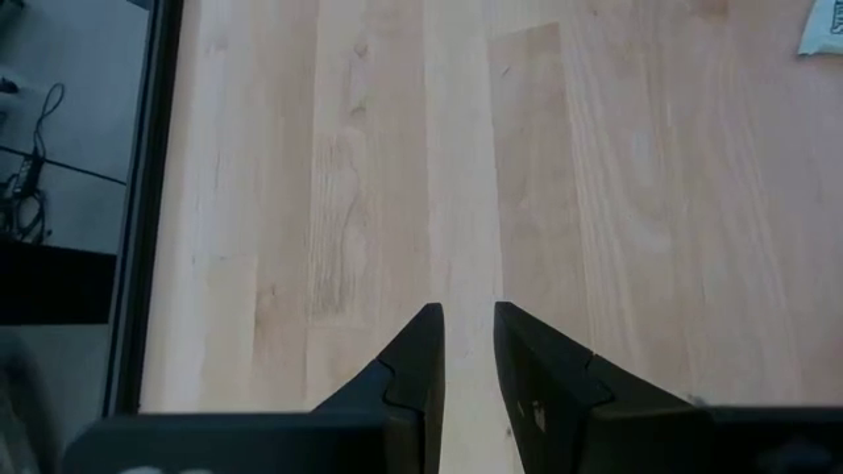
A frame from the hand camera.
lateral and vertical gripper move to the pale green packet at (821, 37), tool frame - right 0.20 m / up 0.08 m
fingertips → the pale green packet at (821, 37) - 0.26 m
